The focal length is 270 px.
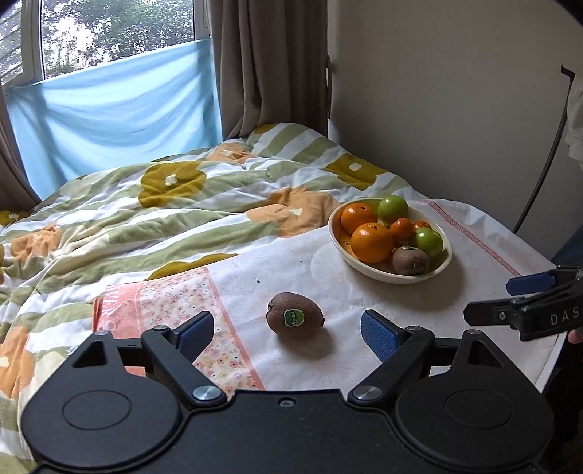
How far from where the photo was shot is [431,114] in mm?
875

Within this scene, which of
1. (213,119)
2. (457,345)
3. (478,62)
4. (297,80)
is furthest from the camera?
(213,119)

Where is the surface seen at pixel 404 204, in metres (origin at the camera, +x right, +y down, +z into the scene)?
(0.198, -0.084, 0.426)

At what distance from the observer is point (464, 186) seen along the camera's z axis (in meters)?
0.871

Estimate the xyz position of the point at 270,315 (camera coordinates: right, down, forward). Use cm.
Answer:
(-1.8, 6.6, 28.6)

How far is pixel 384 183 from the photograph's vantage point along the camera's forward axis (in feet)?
2.883

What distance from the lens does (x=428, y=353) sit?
0.280 feet

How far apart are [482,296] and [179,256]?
0.673 metres

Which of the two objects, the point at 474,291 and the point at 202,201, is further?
the point at 202,201

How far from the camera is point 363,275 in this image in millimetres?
372

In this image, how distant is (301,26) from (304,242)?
129.8 centimetres

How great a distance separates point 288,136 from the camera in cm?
113.3

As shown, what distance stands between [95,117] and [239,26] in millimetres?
843

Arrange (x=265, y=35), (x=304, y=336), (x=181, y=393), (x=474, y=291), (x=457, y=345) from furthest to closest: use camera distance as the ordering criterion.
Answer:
(x=265, y=35)
(x=474, y=291)
(x=304, y=336)
(x=457, y=345)
(x=181, y=393)

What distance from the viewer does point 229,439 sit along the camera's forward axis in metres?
0.047

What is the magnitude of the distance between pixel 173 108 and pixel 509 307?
1.546 metres

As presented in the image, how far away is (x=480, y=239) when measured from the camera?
1.430ft

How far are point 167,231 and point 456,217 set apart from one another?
2.454 feet

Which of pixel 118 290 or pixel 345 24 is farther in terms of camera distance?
pixel 345 24

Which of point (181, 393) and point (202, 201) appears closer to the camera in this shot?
point (181, 393)

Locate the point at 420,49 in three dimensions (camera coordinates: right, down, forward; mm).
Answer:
(532, -815, 759)

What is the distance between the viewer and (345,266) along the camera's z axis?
38.6cm

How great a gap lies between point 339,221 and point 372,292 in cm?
13.4
